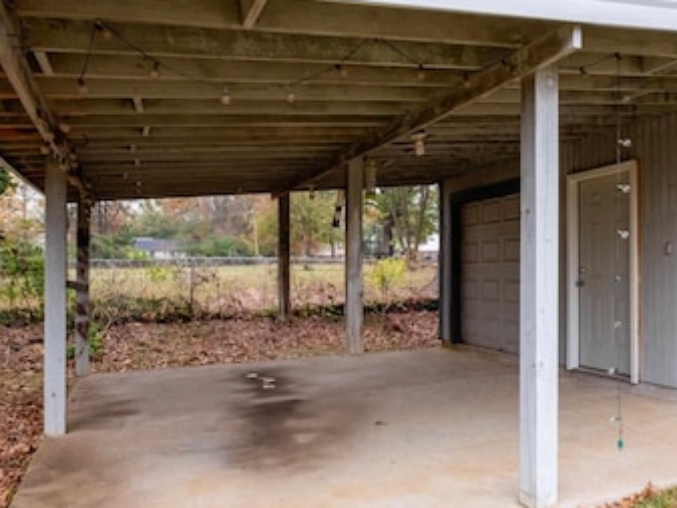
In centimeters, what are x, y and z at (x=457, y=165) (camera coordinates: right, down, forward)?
(161, -119, 894)

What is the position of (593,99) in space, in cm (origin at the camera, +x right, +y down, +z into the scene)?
(197, -119, 498)

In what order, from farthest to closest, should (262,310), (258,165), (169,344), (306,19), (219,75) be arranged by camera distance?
(262,310)
(169,344)
(258,165)
(219,75)
(306,19)

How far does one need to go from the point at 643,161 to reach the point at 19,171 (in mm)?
5841

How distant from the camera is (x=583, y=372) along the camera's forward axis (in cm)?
678

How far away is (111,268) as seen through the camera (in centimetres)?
1235

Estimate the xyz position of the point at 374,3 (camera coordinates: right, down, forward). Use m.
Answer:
(0.15, -1.00, 2.72)

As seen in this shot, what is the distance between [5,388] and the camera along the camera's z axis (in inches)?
307

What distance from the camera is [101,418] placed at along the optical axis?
5908 mm

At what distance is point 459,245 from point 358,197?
238cm

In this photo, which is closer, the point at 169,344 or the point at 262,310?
the point at 169,344

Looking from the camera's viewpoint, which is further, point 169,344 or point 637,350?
point 169,344

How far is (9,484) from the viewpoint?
456 centimetres

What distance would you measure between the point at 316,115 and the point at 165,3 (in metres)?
2.38

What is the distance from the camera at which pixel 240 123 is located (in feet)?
17.7

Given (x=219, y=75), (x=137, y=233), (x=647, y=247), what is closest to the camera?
(x=219, y=75)

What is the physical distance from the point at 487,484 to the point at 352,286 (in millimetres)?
5162

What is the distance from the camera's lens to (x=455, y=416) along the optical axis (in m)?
5.26

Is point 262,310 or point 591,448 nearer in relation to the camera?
point 591,448

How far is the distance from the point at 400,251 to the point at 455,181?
395 inches

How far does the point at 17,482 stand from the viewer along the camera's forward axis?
15.0 ft

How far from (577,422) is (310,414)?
2181 millimetres

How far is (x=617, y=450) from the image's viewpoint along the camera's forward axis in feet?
13.3
